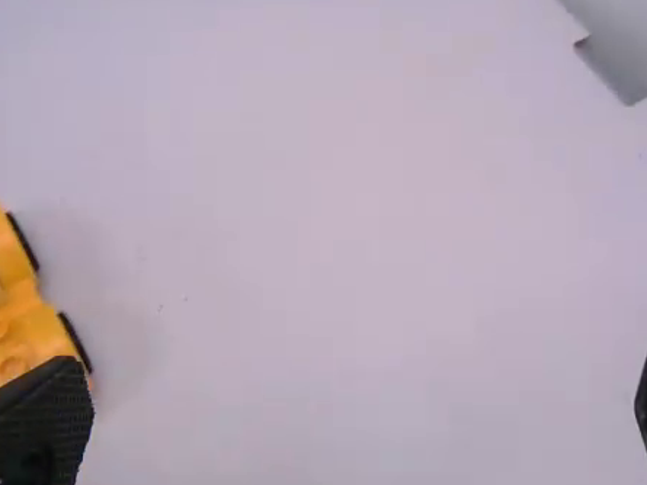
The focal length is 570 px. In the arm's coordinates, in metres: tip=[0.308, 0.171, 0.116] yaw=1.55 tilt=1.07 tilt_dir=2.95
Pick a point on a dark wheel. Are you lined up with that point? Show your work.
Dark wheel: at (12, 227)
Going straight down, the gripper lands at: (239, 483)
Offset right in the picture ≈ -0.101 m
Offset up in the picture ≈ 0.081 m
Picture right, in the arm's axes = (cos(yaw), sin(yaw)) = (cos(1.55), sin(1.55)) = (0.021, 1.000)
Picture up, in the arm's axes = (-sin(yaw), cos(yaw)) = (-1.000, 0.021)
Move = offset right × picture right + offset up × picture up = -0.101 × (0.021, 1.000) + 0.081 × (-1.000, 0.021) = (-0.083, -0.099) m
New position = tip + move = (0.308, 0.171) + (-0.083, -0.099) = (0.225, 0.072) m
Length of the move = √((-0.083)² + (-0.099)²) = 0.129 m
Lined up (within 0.02 m)? 0.129 ≥ 0.02, so no
